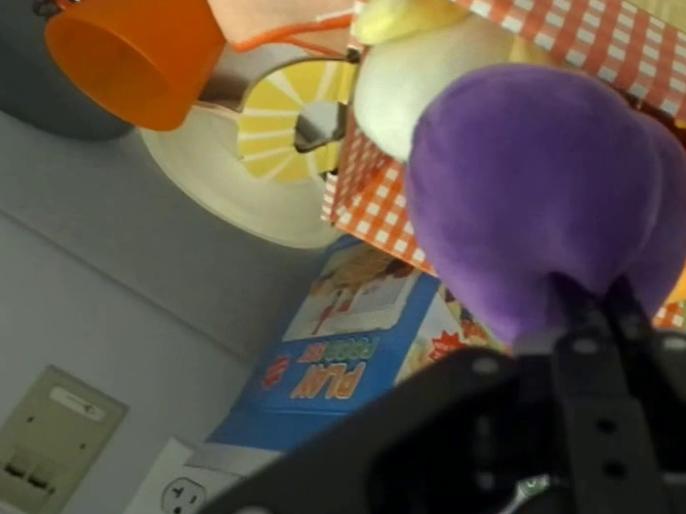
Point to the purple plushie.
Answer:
[544, 175]

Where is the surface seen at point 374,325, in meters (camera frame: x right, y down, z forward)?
(0.020, 0.042, 0.442)

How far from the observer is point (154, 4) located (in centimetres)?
37.3

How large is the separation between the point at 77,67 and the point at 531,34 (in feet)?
0.945

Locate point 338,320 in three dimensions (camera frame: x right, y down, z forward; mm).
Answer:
(-2, 42, 487)

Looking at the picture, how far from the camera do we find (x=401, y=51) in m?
0.217

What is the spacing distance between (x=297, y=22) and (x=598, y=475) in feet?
1.036

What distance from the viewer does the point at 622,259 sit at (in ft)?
0.476

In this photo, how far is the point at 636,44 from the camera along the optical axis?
0.685ft

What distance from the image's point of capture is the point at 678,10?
230mm

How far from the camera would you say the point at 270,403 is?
49.8 cm

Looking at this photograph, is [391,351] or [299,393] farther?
[299,393]

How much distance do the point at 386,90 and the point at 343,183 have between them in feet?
0.398

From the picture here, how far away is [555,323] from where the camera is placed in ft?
0.469

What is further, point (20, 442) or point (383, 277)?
point (20, 442)

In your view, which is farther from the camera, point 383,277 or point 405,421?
point 383,277

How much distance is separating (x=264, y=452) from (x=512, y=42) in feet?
1.066

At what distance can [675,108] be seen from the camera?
0.648 ft
